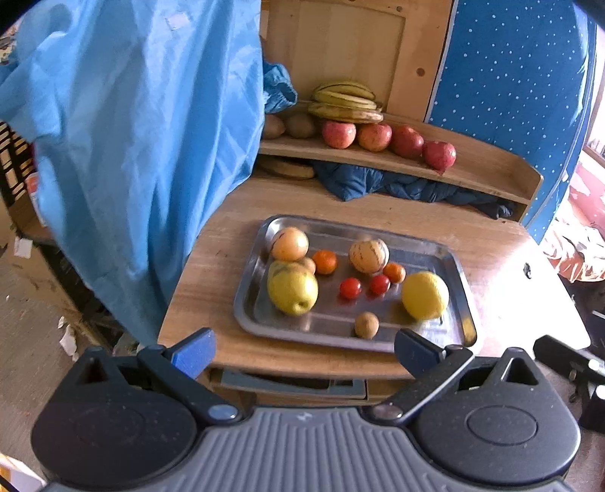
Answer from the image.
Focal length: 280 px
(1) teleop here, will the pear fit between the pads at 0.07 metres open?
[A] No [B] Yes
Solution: B
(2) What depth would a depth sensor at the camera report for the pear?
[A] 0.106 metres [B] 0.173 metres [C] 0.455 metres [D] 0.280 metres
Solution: D
